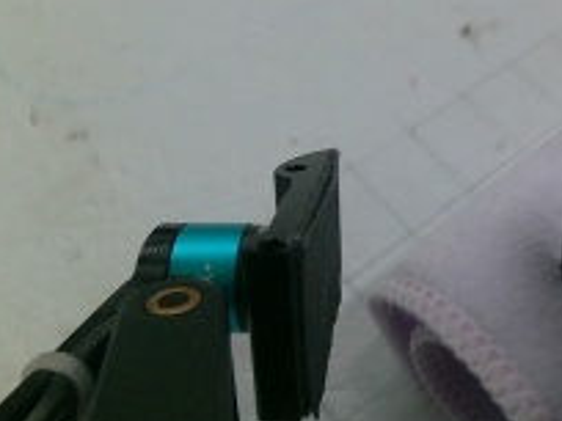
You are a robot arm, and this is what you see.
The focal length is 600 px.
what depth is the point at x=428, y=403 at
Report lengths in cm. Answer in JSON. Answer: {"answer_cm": 12}
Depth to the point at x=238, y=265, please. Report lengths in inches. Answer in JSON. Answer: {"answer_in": 3}
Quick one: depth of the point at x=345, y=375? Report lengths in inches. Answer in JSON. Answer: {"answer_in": 5}
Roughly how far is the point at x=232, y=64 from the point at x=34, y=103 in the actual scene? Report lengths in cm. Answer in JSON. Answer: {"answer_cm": 5}
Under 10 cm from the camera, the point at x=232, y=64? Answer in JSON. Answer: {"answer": false}
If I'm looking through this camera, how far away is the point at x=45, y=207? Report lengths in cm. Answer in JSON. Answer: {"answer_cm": 16}
